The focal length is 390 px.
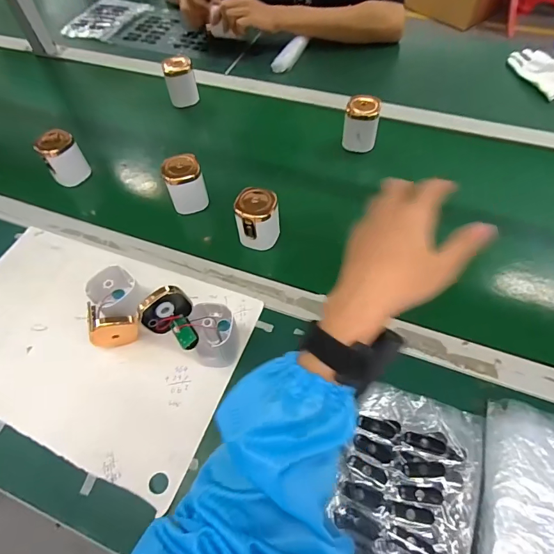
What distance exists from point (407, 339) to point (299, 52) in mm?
689

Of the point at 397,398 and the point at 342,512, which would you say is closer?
the point at 342,512

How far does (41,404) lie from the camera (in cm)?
45.2

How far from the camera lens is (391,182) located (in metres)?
0.40

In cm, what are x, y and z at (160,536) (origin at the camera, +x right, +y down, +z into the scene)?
(-8.7, 19.4, 29.0)

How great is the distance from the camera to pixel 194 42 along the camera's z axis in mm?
909

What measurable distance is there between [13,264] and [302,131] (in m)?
0.53

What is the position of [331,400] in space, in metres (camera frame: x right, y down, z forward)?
(0.042, 0.094, 0.295)

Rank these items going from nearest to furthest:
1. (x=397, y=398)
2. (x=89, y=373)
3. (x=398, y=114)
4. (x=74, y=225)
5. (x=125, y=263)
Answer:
(x=397, y=398) < (x=89, y=373) < (x=125, y=263) < (x=74, y=225) < (x=398, y=114)

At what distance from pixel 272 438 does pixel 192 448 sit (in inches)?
7.38

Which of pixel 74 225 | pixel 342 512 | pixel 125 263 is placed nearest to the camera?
pixel 342 512

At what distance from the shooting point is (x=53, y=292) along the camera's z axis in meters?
0.53

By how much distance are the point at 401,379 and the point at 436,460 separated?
8.9 centimetres

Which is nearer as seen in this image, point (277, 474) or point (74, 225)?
point (277, 474)

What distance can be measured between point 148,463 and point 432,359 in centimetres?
33.7

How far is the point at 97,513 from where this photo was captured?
387 millimetres

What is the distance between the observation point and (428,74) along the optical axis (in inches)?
34.57

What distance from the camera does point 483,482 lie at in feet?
1.22

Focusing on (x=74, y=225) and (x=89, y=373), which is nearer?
(x=89, y=373)

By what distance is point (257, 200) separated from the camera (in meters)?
0.52

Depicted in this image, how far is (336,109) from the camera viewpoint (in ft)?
2.41

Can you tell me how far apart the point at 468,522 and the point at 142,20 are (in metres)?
1.19

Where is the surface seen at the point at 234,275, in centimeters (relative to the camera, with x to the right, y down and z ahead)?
(-6.0, -0.2, 54.4)
